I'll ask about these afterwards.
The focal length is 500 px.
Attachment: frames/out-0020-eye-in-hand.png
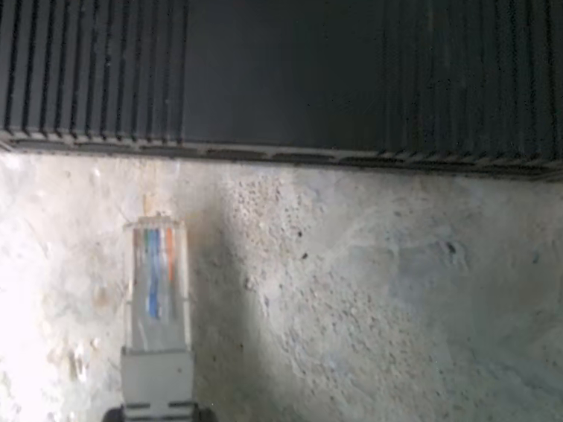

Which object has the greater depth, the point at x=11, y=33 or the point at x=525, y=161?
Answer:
The point at x=525, y=161.
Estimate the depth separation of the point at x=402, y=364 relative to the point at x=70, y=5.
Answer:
Around 37mm.
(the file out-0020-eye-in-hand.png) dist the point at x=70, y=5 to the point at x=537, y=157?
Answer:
Around 95mm.
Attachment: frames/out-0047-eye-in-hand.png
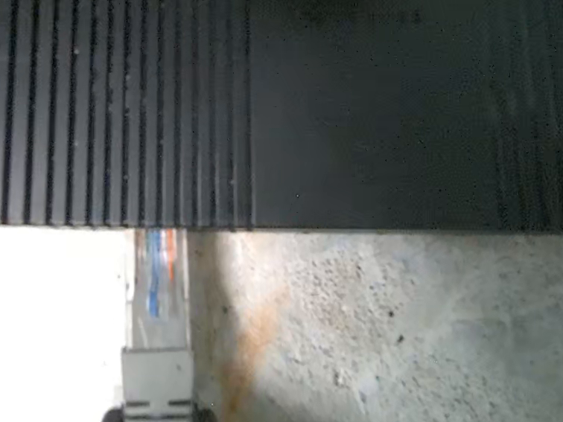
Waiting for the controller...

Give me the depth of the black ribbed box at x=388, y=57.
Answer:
Around 93mm.
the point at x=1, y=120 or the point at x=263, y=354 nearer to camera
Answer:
The point at x=1, y=120.
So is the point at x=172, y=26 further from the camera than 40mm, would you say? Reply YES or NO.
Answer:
YES.
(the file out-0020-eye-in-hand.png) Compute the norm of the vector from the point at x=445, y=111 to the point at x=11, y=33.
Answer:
Around 88mm.
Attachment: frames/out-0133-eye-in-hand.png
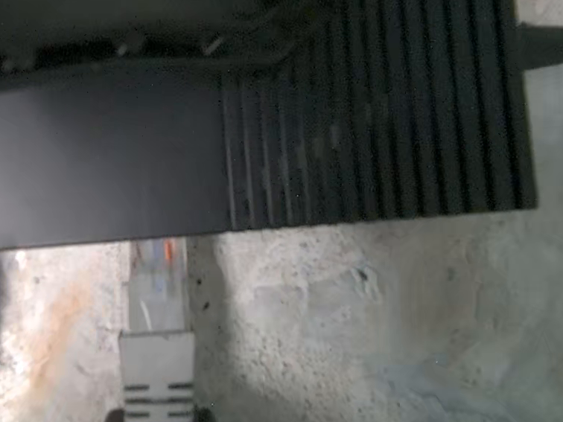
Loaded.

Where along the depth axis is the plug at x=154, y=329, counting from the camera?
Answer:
Around 86mm.
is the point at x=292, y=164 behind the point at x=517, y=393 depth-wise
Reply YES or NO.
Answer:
NO.
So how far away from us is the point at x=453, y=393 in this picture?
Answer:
Around 123mm.
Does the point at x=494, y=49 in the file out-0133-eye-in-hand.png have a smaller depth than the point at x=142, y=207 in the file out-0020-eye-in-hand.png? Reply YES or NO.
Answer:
YES.
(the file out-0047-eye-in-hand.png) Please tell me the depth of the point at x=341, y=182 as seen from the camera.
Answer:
Around 90mm.
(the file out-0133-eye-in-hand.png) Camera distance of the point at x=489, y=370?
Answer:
Around 125mm.
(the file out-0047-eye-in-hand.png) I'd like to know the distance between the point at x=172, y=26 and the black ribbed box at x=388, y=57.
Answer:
Around 38mm.
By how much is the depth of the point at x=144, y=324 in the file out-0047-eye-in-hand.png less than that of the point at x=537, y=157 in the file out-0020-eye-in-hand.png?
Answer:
24mm.
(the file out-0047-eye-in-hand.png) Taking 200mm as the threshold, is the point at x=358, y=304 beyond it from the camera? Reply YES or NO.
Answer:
NO.
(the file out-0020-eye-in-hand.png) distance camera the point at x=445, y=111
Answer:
Around 108mm.
